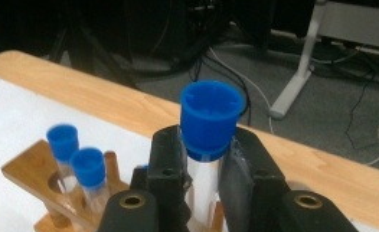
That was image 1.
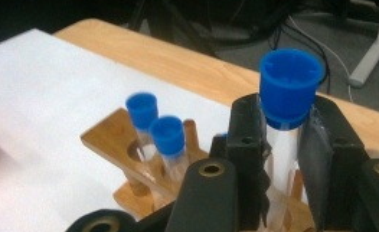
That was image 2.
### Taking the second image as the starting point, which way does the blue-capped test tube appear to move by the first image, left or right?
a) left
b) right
a

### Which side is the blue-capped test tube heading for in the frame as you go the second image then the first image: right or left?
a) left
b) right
a

